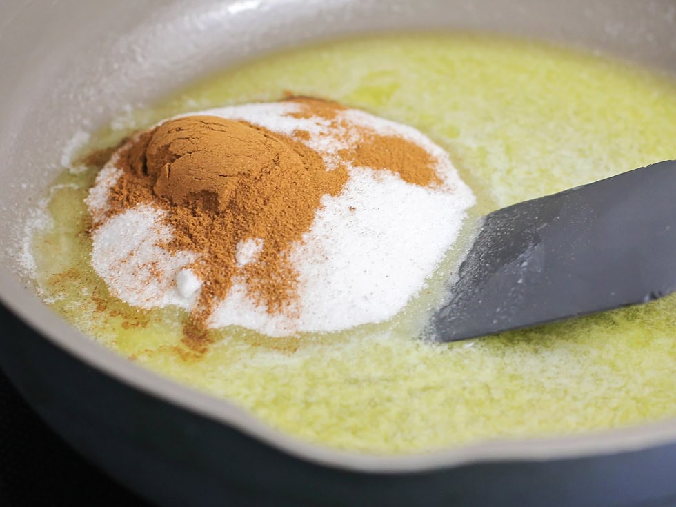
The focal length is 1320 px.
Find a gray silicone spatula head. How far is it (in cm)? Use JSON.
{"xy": [605, 245], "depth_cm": 32.8}
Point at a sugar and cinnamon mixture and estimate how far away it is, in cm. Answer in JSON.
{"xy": [274, 216], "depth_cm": 34.0}
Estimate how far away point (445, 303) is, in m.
0.335
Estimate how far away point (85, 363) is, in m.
0.265
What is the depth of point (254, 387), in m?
0.320
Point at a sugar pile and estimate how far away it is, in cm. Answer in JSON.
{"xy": [327, 256], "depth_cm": 33.7}
